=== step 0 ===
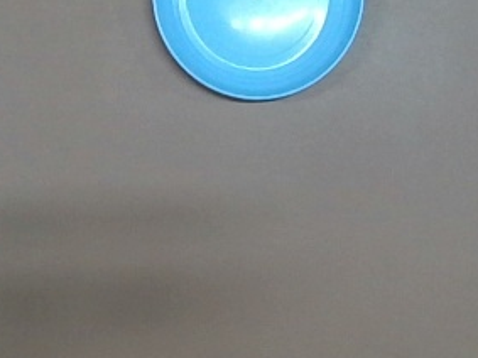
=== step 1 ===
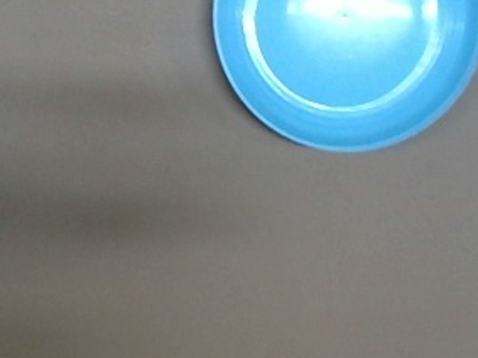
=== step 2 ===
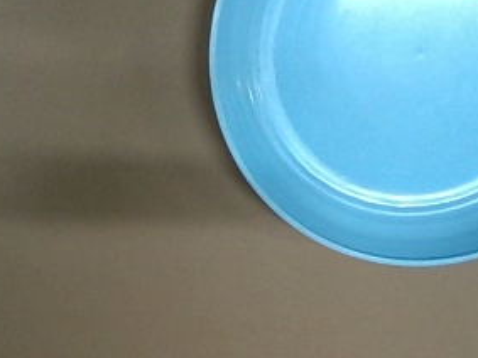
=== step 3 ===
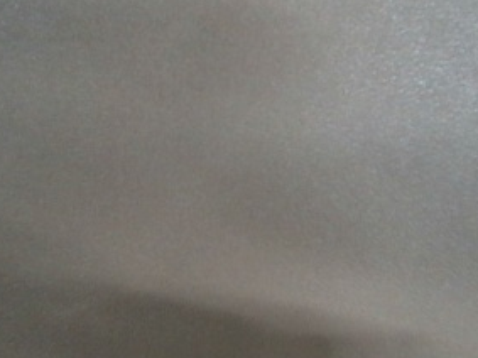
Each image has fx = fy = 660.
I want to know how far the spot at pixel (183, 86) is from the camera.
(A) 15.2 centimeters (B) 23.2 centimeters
(A)
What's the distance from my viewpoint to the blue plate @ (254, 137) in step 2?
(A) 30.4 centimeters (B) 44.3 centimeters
(A)
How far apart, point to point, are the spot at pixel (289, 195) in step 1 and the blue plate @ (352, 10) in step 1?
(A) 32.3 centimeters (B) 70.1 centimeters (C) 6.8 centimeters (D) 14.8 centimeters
(D)
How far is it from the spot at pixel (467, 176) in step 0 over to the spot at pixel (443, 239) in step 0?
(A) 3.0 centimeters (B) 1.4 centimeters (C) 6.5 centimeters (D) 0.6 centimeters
(C)
